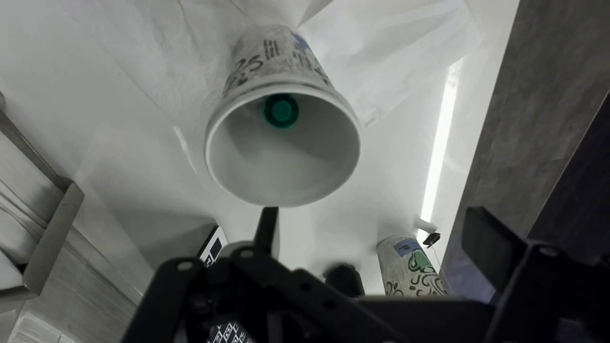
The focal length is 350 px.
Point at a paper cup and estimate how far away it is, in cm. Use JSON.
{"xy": [282, 139], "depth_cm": 25.7}
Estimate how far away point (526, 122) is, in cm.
155.5
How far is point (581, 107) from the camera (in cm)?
153.3
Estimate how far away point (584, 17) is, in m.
1.246
